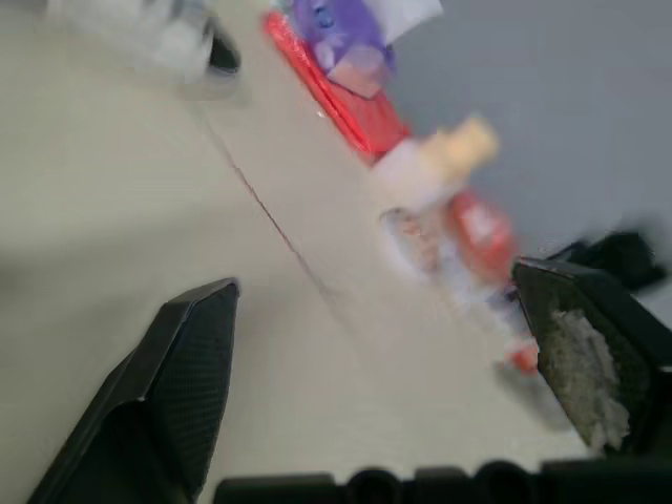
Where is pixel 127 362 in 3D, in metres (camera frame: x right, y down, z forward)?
(-0.033, 0.017, 0.065)

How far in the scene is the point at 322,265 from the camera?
0.32 m

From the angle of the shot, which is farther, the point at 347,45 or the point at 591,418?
the point at 347,45

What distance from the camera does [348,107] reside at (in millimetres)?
514

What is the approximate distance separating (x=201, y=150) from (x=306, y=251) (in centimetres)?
10.5

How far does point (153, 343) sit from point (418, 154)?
0.45 m

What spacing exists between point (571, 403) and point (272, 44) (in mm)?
504

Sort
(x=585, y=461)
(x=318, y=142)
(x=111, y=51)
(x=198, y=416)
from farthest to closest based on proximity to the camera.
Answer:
(x=318, y=142) → (x=111, y=51) → (x=198, y=416) → (x=585, y=461)

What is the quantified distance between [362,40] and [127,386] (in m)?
0.50

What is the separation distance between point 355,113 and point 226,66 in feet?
0.70

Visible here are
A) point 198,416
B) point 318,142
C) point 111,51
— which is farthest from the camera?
point 318,142

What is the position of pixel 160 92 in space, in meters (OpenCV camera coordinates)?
(-0.123, -0.116, 0.287)

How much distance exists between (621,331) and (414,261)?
38.4 cm

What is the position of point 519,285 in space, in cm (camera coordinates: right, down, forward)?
(4.4, 0.7, 9.8)

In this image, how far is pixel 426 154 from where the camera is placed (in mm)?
482

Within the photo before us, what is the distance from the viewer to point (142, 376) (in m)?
0.06

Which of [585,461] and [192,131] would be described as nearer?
[585,461]

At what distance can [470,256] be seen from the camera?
22.08 inches

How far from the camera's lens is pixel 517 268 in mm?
98

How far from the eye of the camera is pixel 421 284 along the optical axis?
44.4cm

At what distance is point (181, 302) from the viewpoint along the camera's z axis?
7.7 cm

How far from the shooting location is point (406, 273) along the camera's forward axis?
1.416 ft

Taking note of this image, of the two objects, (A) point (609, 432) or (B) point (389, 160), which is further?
(B) point (389, 160)
